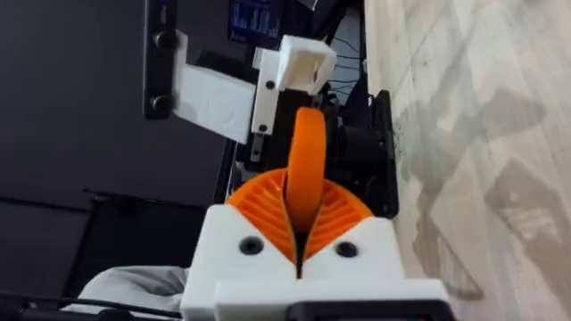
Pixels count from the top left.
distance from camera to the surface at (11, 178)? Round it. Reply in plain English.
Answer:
Roughly 6 feet from the viewpoint.
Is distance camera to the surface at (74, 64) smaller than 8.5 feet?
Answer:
yes
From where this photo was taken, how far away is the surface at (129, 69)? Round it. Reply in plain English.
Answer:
Around 7 feet.
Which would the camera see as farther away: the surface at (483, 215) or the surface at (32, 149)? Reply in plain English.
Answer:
the surface at (32, 149)
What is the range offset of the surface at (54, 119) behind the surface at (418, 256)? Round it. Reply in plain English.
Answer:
By about 5 feet.
